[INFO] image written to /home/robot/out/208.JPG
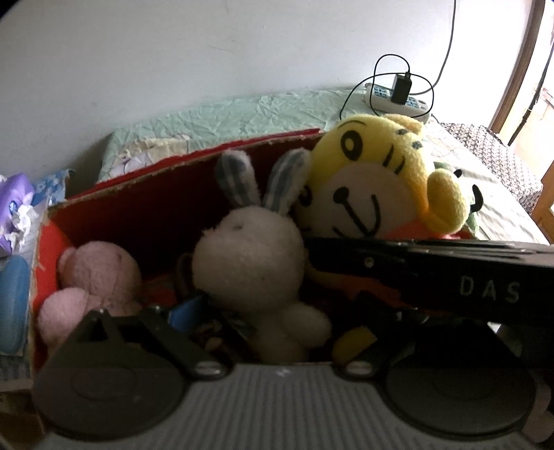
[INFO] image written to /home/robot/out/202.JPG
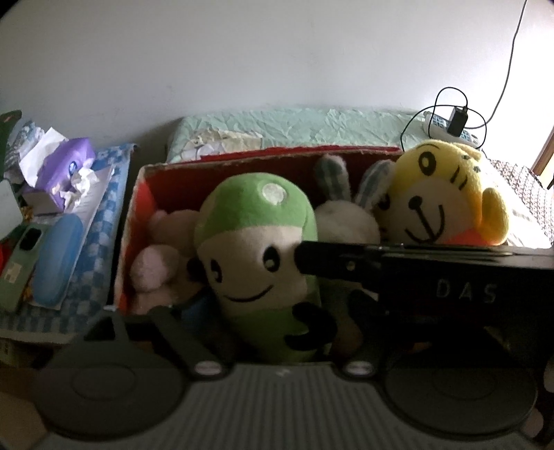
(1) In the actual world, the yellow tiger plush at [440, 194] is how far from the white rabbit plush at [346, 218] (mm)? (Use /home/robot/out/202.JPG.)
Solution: 75
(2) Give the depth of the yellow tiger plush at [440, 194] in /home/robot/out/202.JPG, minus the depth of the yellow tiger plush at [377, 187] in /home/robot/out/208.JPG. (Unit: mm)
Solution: 22
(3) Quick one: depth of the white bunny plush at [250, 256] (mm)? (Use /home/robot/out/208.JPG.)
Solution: 139
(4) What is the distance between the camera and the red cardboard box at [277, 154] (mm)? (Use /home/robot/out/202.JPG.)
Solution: 199
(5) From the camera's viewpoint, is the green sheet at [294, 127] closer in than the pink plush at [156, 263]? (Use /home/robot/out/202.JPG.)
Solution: no
